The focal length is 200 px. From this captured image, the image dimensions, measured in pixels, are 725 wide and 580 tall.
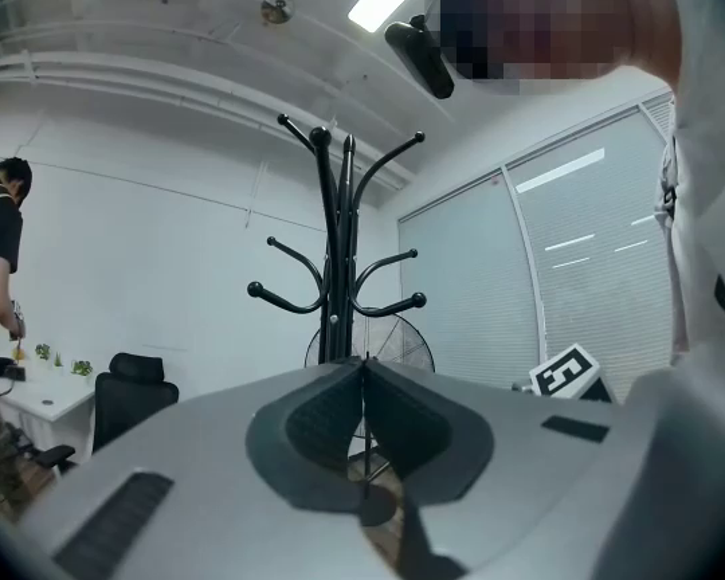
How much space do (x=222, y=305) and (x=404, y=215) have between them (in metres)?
1.74

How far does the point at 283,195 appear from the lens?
1.60 metres

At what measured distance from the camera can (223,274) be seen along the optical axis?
126.6 cm

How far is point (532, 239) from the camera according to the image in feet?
3.24

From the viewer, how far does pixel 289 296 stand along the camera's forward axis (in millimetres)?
1531

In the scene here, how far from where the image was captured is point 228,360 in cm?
121.2

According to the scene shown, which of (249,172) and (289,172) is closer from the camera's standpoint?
(249,172)

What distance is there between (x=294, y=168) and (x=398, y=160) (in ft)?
3.87

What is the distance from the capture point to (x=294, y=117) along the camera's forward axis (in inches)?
44.41

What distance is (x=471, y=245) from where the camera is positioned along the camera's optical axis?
1.33 meters

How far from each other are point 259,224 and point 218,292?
61.1 centimetres

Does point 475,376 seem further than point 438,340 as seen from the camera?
No

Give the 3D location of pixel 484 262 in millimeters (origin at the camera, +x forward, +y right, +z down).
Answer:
(1250, 828, -173)

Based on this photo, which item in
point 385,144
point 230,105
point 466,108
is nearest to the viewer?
point 230,105

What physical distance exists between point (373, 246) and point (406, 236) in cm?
34.9

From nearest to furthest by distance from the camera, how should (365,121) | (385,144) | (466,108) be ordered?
(466,108)
(365,121)
(385,144)

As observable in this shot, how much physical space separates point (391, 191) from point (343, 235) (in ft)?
6.75

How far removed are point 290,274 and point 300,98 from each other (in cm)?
174.9

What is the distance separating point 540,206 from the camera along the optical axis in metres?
0.94

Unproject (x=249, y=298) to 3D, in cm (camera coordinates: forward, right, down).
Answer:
(135.4, -81.4, 7.6)

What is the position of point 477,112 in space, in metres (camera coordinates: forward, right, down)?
(1.262, 1.044, -1.565)

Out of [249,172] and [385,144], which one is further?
[385,144]

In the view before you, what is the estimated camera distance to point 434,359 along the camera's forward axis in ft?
4.83
